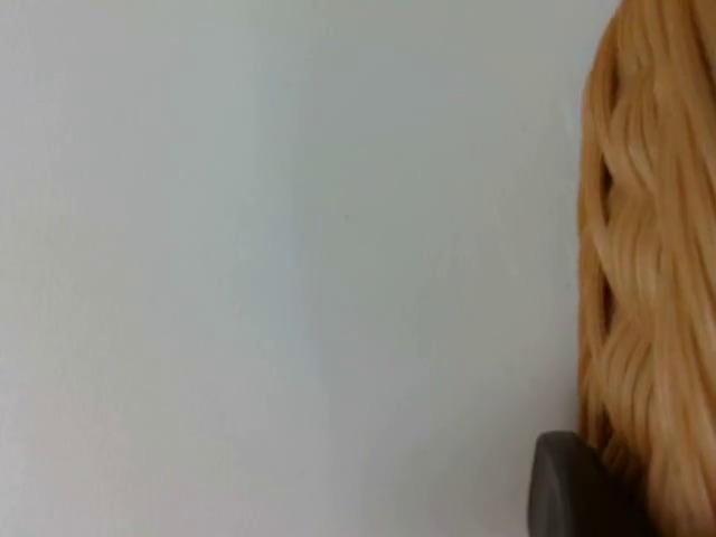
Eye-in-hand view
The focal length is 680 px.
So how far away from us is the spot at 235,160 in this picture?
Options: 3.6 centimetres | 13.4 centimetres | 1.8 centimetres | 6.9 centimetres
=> 13.4 centimetres
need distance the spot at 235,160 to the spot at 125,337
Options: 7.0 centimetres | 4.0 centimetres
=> 4.0 centimetres
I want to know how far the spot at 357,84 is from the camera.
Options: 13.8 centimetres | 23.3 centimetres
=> 13.8 centimetres
